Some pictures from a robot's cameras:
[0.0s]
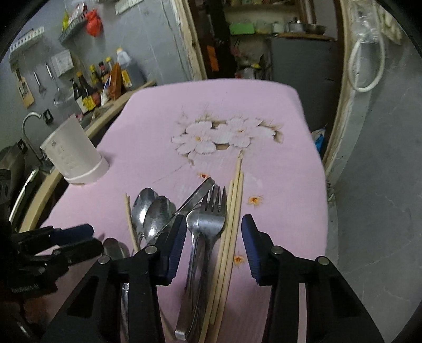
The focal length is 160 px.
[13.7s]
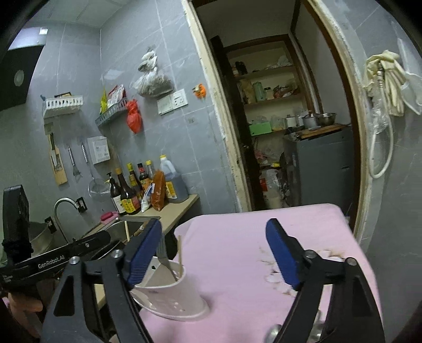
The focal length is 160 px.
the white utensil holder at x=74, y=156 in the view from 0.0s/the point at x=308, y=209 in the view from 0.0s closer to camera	point at x=308, y=209 in the view from 0.0s
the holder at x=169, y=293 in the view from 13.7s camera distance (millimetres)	193
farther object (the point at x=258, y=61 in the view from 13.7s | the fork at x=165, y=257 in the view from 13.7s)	point at x=258, y=61 in the view from 13.7s
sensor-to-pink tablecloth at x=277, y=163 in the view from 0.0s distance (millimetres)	195
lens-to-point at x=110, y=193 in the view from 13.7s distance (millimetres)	875
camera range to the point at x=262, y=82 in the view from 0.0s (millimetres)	358
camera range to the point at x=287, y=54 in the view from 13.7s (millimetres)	1398
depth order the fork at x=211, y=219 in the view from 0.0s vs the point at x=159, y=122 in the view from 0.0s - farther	point at x=159, y=122 in the view from 0.0s
